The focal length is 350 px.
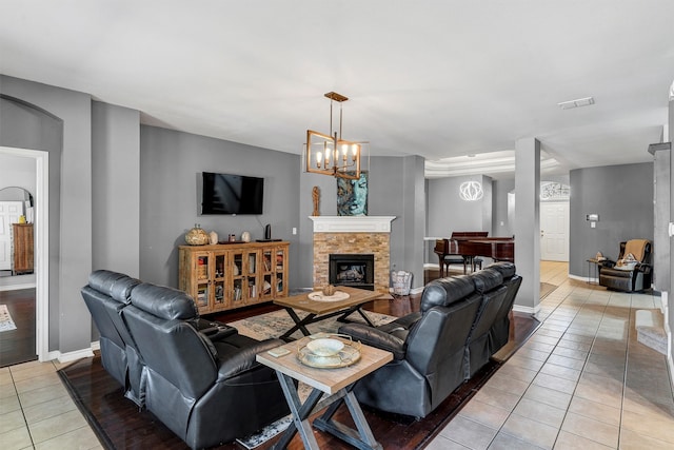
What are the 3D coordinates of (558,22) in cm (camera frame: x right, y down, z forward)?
(141, -128, 224)

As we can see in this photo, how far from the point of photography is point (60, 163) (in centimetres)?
348

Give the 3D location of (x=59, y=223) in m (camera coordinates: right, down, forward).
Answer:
(-2.75, -0.01, 3.51)

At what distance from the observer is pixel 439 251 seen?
809 cm

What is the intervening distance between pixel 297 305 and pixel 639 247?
701 cm

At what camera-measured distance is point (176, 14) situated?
86.6 inches

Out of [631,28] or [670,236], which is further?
[670,236]

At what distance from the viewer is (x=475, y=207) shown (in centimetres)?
936

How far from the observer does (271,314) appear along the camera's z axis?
200 inches

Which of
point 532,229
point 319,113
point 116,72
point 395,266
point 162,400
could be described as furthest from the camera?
point 395,266

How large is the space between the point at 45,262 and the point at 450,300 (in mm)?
3764

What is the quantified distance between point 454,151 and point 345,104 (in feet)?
10.1

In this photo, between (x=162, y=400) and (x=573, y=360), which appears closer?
(x=162, y=400)

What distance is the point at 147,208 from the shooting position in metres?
4.73

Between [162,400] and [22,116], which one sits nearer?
[162,400]

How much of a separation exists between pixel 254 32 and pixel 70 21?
3.85 feet

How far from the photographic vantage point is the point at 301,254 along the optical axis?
22.2ft

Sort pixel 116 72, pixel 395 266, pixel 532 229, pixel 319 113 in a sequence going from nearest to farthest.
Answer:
pixel 116 72, pixel 319 113, pixel 532 229, pixel 395 266

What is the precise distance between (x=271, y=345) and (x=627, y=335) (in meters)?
4.50

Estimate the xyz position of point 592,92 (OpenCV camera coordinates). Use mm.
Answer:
(2452, -1274, 3396)

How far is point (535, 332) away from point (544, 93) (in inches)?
111

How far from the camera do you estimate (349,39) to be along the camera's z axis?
248cm

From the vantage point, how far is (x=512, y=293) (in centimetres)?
337
